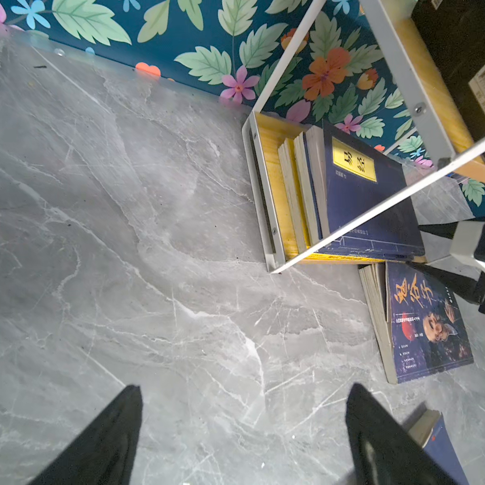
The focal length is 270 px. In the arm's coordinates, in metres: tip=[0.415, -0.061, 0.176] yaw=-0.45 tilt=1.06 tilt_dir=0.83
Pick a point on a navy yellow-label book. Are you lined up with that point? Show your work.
Navy yellow-label book: pixel (361, 188)
Going straight down, the gripper lands at: (151, 408)
Offset right in the picture: about 0.189 m
Offset up in the picture: about 0.213 m
Picture right, in the arm's axes = (cos(yaw), sin(yaw)) = (cos(-0.45), sin(-0.45)) = (0.900, -0.435)
Picture up, in the arm's axes = (-sin(yaw), cos(yaw)) = (0.435, 0.900)
Move = offset right * picture right + offset up * picture up = 0.189 * (0.900, -0.435) + 0.213 * (0.435, 0.900) = (0.263, 0.109) m
New position = tip + move = (0.415, -0.061) + (0.263, 0.109) = (0.678, 0.048) m
Distance to move = sqrt(0.263^2 + 0.109^2) = 0.285 m
Lined up (within 0.02 m)? 0.285 >= 0.02, so no
